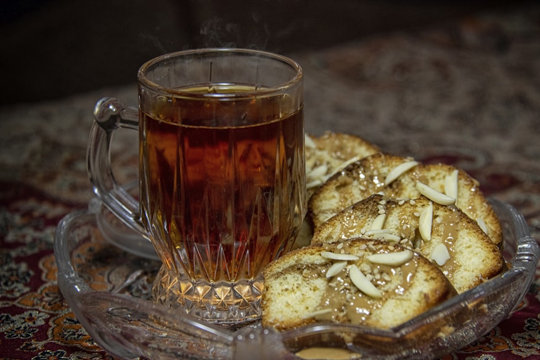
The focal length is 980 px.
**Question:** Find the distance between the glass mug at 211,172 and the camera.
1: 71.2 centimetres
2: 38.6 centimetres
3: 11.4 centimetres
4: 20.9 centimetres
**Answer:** 2

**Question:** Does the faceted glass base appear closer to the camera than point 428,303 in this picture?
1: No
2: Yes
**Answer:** 1

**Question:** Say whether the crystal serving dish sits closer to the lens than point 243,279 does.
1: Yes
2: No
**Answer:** 1

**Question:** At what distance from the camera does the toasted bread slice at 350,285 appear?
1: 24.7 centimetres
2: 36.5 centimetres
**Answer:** 2

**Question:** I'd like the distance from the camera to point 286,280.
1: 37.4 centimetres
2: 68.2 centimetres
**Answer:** 1

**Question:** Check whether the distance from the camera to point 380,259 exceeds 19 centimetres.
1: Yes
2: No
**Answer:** 1

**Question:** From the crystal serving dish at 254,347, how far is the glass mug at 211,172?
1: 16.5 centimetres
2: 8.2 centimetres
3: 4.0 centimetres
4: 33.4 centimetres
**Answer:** 2

